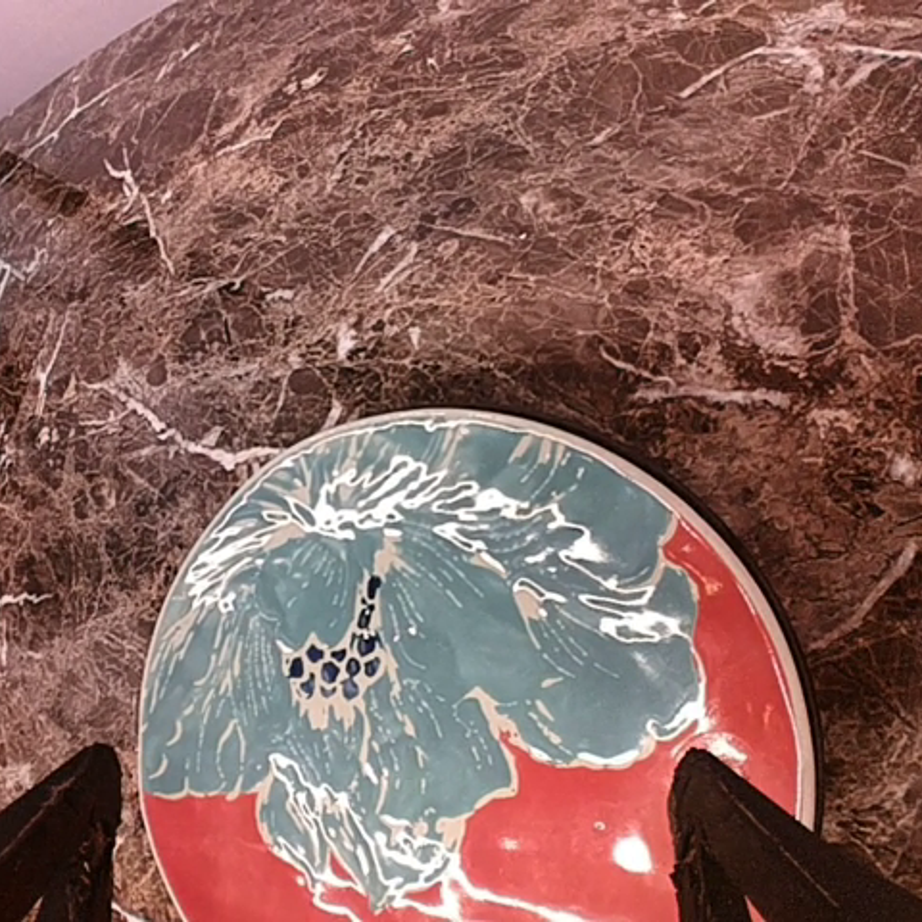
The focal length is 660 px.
1. How much further along its pointing direction must the tool tip go to reach the level of the plate at (x=448, y=644)?
7.9 cm.
2. Tell me the sideways offset of the plate at (x=448, y=644) relative to the end effector.
Right 1.4 cm.
